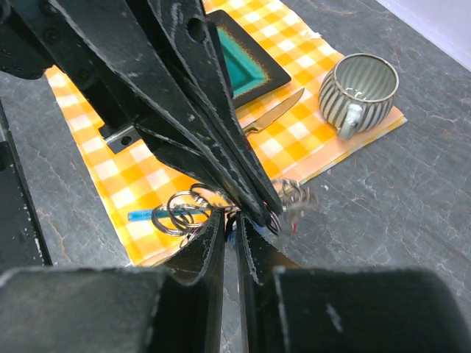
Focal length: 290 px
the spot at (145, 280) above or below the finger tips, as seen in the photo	below
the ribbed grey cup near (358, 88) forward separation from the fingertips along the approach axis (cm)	29.1
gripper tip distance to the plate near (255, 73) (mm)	366
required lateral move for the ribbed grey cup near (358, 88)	right
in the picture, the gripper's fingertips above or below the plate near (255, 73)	below
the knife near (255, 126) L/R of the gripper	right
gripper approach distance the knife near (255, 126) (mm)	254
